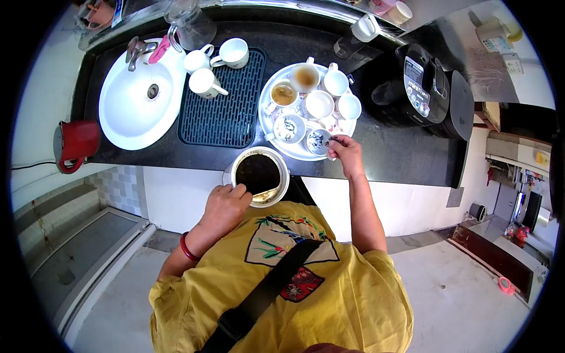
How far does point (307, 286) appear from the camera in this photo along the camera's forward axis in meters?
0.197

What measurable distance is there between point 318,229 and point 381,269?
0.544 feet

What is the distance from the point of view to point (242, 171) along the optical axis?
0.478m

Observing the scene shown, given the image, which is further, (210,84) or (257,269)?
(210,84)

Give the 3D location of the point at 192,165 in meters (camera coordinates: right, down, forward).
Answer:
(-0.308, -0.037, 0.523)

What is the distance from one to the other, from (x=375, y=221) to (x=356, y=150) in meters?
0.178

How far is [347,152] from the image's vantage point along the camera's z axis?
41.9cm

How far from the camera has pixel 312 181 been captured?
4.205 feet

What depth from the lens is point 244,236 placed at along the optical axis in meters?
0.281

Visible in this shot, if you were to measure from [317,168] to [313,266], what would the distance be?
401 millimetres

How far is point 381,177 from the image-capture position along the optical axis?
24.72 inches

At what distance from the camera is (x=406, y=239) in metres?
1.393

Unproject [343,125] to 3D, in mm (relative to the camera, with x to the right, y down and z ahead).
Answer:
(174, -161, 536)

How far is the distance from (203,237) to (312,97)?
429mm

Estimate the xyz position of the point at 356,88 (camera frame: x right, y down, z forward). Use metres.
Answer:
(0.233, -0.305, 0.533)

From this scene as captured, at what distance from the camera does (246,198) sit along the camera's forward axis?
342mm

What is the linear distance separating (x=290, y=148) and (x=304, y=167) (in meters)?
0.083

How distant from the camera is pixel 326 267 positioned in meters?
0.219

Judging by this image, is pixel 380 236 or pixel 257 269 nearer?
pixel 257 269

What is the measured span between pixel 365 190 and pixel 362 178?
0.027 m
